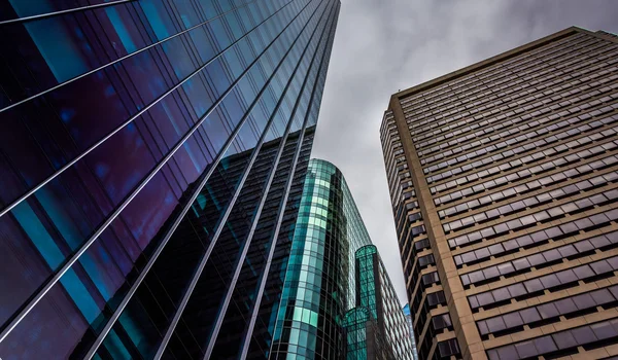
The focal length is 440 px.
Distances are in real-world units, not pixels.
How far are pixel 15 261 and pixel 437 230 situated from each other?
45.5 meters

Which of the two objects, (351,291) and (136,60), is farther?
(351,291)

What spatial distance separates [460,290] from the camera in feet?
136

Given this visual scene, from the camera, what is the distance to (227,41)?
2614 cm

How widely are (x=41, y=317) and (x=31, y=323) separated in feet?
1.07

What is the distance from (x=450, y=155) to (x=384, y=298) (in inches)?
1066

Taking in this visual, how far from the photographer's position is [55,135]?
12383 mm

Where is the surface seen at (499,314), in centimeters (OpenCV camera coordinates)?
(1630, 1153, 3775)

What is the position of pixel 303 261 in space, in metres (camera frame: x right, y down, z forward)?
(-0.73, 10.54, 56.66)

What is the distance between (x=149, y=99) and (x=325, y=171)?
62.2 meters

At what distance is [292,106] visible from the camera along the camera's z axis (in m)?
37.1

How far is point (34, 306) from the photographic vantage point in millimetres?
10461

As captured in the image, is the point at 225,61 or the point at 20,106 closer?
the point at 20,106

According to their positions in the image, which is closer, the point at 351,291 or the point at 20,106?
the point at 20,106

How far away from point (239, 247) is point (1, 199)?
41.6ft

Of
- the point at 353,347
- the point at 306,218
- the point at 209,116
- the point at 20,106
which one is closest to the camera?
the point at 20,106

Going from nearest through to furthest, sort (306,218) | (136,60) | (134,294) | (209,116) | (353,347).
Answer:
(134,294) < (136,60) < (209,116) < (353,347) < (306,218)

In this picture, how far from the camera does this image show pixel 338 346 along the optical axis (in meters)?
51.8

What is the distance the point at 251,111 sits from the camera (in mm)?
27062

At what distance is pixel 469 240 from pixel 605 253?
12183 millimetres

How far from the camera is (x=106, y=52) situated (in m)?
15.3

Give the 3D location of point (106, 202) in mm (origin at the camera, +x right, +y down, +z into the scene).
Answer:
(-6287, 688, 13672)

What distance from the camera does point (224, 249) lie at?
20234 mm
